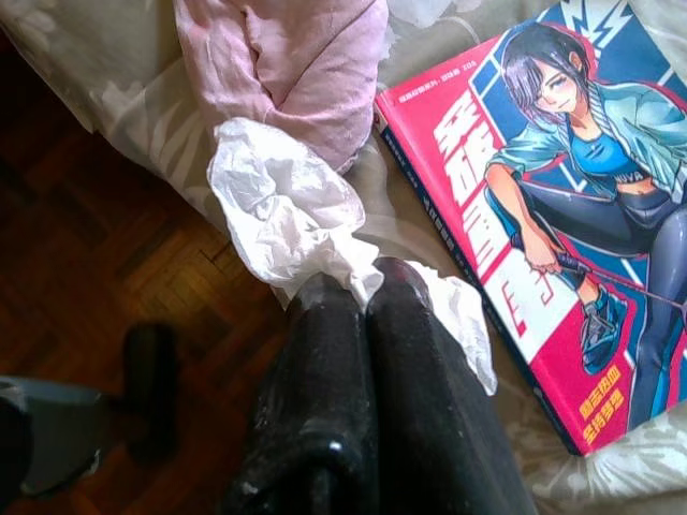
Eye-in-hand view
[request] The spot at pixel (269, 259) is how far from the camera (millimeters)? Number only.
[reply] 97
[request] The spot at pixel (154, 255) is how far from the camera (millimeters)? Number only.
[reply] 754
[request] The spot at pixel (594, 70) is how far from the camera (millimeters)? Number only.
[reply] 210
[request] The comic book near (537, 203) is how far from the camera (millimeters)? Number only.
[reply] 206
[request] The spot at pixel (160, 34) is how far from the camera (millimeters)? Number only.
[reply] 226
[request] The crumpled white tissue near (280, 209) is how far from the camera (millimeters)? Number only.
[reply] 101
